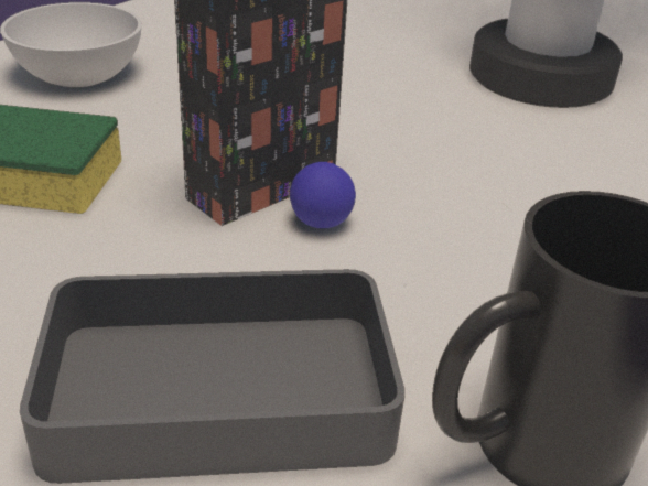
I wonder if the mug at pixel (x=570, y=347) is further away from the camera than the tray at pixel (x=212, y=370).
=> no
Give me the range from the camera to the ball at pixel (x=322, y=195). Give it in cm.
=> 44.9
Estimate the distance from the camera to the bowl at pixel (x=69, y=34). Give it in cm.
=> 66.0
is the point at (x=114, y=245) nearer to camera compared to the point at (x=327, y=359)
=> no
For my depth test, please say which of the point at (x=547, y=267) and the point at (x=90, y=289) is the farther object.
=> point at (x=90, y=289)
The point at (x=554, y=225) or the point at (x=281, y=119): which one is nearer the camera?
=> point at (x=554, y=225)
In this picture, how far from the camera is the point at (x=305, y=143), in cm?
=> 48.7
